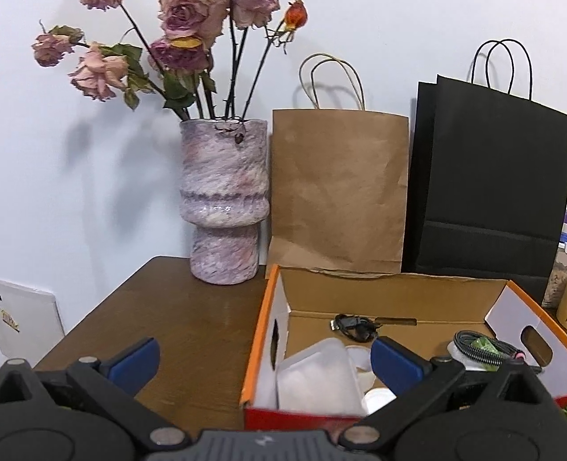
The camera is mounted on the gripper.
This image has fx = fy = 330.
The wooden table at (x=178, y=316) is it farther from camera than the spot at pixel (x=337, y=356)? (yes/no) yes
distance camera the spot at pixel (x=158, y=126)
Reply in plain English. Looking through the camera, the spot at pixel (x=158, y=126) is about 21.6 inches away.
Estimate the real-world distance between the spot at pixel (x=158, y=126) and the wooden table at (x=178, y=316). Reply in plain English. The segment joining the spot at pixel (x=158, y=126) and the wooden table at (x=178, y=316) has a length of 13.6 inches.
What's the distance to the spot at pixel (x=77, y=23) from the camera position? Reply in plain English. Measured from the camera, the spot at pixel (x=77, y=23) is 19.4 inches away.
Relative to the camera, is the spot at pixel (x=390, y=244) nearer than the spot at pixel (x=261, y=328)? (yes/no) no
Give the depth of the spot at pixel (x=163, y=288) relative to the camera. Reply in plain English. From where the picture was taken, the spot at pixel (x=163, y=288) is about 18.4 inches away.
